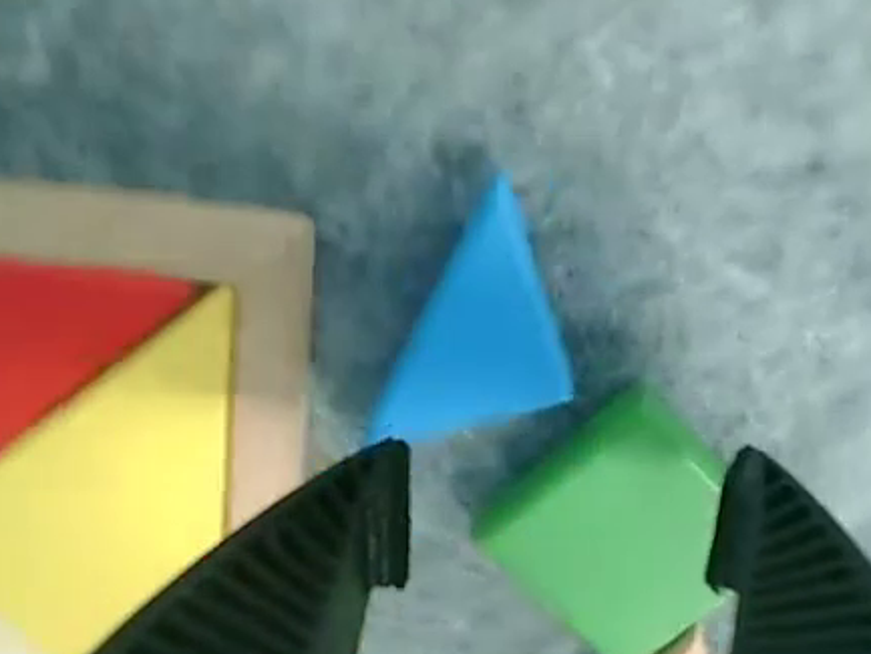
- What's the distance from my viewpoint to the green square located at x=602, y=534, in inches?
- 5.4 inches
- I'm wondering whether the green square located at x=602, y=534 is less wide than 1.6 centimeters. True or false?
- false
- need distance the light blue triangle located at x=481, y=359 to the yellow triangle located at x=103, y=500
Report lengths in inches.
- 2.5 inches
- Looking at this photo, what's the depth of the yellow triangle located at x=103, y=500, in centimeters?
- 13.9 centimeters
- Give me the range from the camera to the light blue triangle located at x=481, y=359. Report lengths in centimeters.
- 12.8 centimeters
